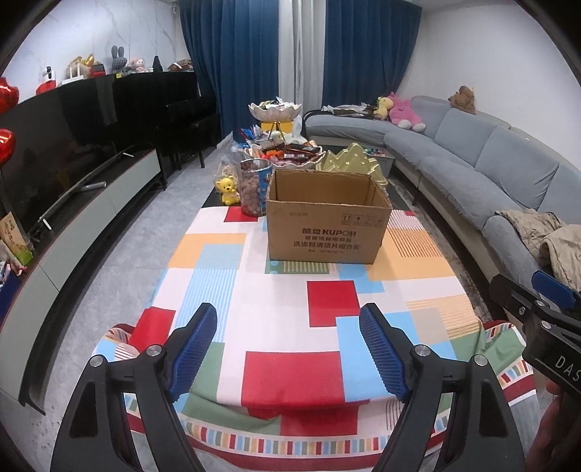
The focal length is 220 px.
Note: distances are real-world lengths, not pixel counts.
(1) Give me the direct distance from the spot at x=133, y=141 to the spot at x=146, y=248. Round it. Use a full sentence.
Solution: The actual distance between the spot at x=133, y=141 and the spot at x=146, y=248 is close to 1.09 m.
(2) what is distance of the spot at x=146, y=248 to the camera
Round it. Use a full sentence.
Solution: From where the picture was taken, the spot at x=146, y=248 is about 1.12 m away.
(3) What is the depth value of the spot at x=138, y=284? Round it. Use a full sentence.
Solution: Seen from the camera, the spot at x=138, y=284 lies at a depth of 0.92 m.
